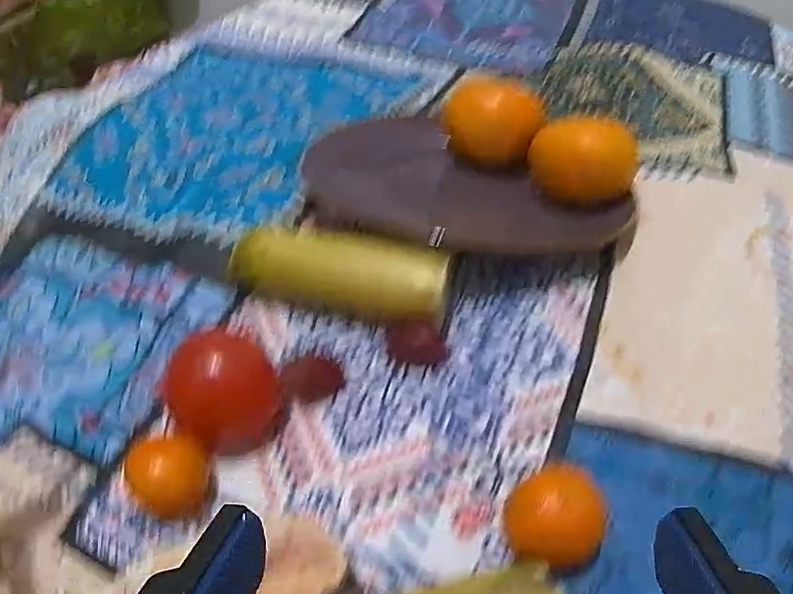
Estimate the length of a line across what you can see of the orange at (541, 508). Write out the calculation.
Real size ≈ 3.5 cm
Endpoints: (507, 499), (605, 527)
Size in pixels = √((605 - 507)² + (527 - 499)²) = 102 px
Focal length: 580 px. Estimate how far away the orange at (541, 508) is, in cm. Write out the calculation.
Distance from the camera = focal length × real size / size in pixels = 580 × 3.5 / 102 = 19.9 cm
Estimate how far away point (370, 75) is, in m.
0.46
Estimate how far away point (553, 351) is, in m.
0.26
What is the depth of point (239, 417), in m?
0.21
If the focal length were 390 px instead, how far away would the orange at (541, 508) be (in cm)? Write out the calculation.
Distance from the camera = focal length × real size / size in pixels = 390 × 3.5 / 102 = 13.4 cm
